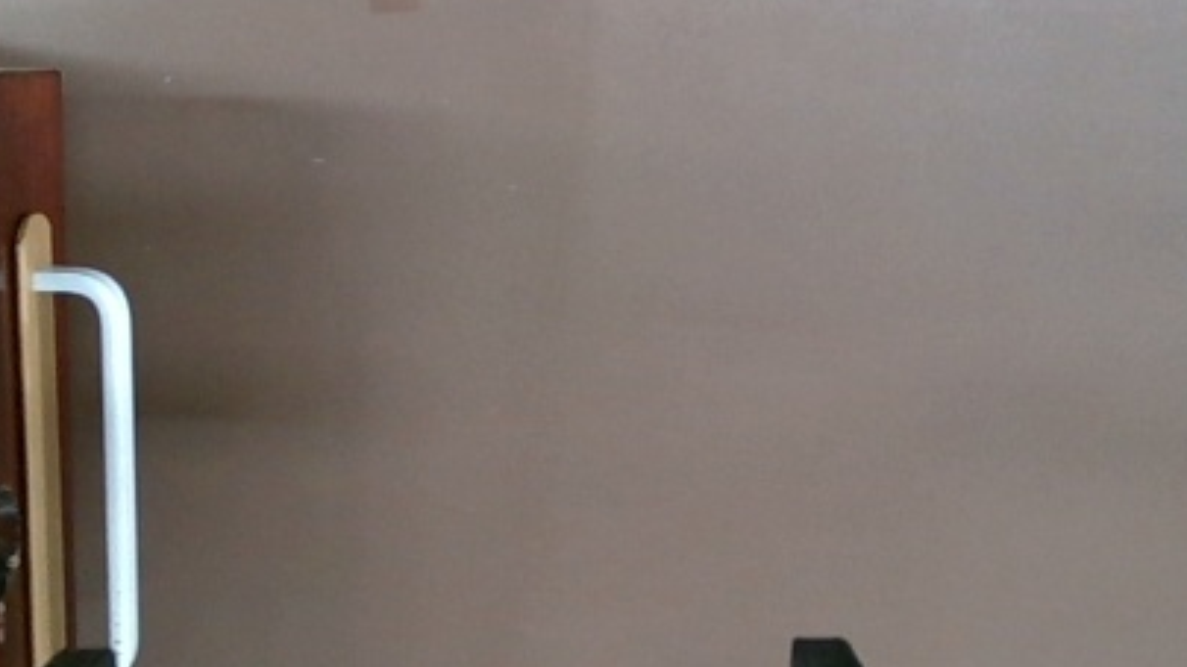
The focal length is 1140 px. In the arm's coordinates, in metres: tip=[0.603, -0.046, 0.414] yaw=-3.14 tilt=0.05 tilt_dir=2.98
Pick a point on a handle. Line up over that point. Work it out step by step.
Handle: at (121, 459)
Spot straight below the gripper: (462, 205)
Error right in the image ≈ -0.129 m
Error up in the image ≈ -0.073 m
Image right, in the arm's axes = (cos(yaw), sin(yaw)) = (cos(-3.14), sin(-3.14)) = (-1.000, -0.002)
Image up, in the arm's axes = (-sin(yaw), cos(yaw)) = (0.002, -1.000)
Move = error right × image right + error up × image up = -0.129 × (-1.000, -0.002) + (-0.073) × (0.002, -1.000) = (0.129, 0.073) m
Target = tip + move = (0.603, -0.046) + (0.129, 0.073) = (0.732, 0.027) m
Distance to move = √(0.129² + 0.073²) = 0.148 m
Lined up before the move (within 0.02 m)? 0.148 ≥ 0.02, so no
